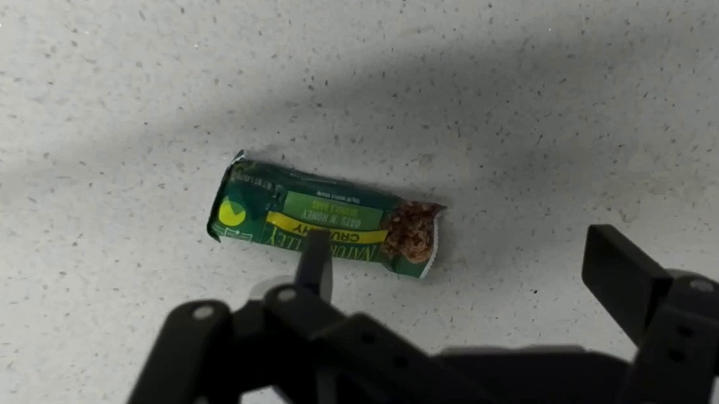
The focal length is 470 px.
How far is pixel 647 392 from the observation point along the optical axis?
0.240 ft

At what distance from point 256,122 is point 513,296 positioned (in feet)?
0.691

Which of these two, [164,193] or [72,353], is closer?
[164,193]

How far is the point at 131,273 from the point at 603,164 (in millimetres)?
290

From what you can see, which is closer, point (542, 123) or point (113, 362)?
point (542, 123)

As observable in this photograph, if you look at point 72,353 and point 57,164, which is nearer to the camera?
point 57,164

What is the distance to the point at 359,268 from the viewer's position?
295 mm

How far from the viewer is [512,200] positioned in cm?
29.3

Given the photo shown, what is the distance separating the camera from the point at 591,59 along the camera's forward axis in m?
0.261

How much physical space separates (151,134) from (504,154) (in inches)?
7.65

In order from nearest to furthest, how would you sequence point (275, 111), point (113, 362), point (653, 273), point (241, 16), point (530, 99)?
point (653, 273) → point (241, 16) → point (275, 111) → point (530, 99) → point (113, 362)

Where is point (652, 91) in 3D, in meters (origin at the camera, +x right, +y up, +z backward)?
(0.175, 0.066, -0.277)

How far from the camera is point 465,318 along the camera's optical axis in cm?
32.8

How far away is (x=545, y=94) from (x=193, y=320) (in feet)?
0.761

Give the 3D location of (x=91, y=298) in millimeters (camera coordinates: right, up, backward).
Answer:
(-152, -55, -272)

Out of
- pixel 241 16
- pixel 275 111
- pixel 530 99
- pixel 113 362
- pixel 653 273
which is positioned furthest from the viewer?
pixel 113 362

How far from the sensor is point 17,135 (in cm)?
22.7

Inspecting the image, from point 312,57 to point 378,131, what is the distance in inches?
2.11

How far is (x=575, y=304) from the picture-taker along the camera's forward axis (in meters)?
0.342

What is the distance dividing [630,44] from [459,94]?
102mm

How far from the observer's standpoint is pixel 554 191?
11.63 inches

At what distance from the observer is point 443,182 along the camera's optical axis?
279 mm

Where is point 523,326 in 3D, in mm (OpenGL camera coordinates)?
(119, -91, -342)
